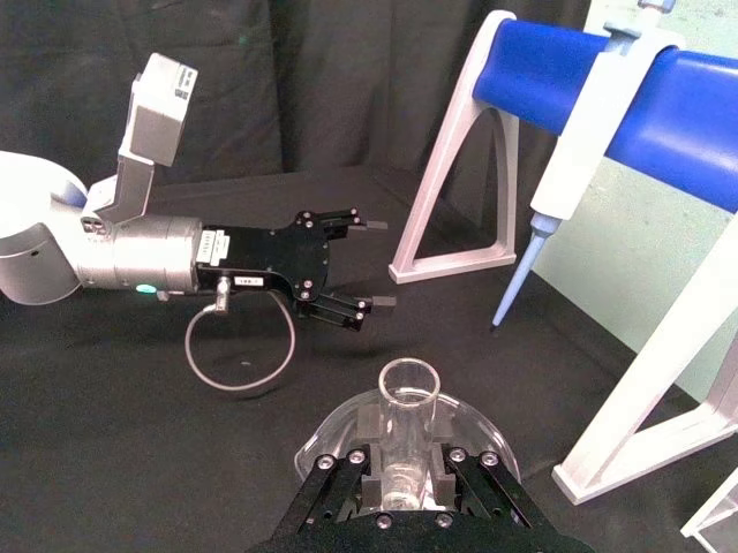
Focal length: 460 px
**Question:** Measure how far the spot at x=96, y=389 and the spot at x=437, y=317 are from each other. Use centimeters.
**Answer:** 31.8 cm

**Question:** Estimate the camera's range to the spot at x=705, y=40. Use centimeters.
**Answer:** 59.1 cm

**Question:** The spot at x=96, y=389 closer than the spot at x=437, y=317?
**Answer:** Yep

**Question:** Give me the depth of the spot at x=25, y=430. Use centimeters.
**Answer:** 33.5 cm

